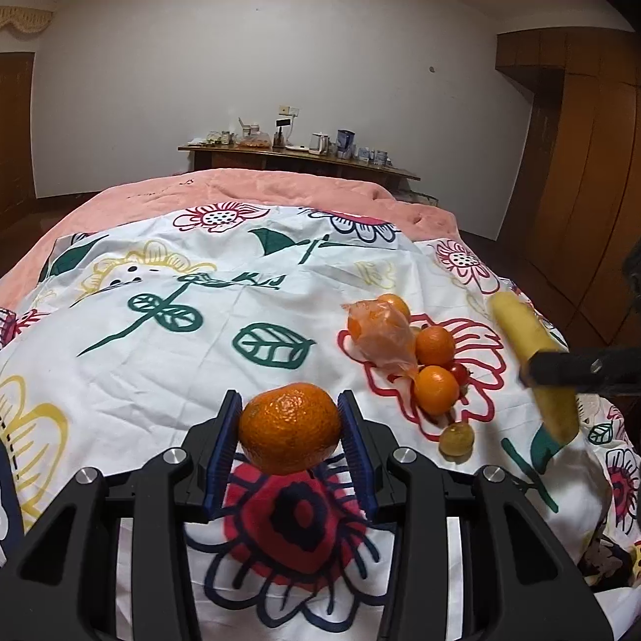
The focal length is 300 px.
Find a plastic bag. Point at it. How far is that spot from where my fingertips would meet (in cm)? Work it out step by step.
Where the fingertips would meet: pixel (286, 402), depth ≈ 13.1 cm
Plastic bag: pixel (379, 330), depth ≈ 23.5 cm
Forward = object depth − fingertip depth = 23.5 − 13.1 = 10.4 cm
Right of the fingertips ≈ 7.4 cm
Down from the fingertips ≈ -2.9 cm
Distance = √(forward² + right² + down²) = √(10.4² + 7.4² + (-2.9)²) = 13.1 cm
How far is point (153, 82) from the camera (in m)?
1.985
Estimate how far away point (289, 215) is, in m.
0.559
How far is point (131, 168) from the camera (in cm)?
253.4
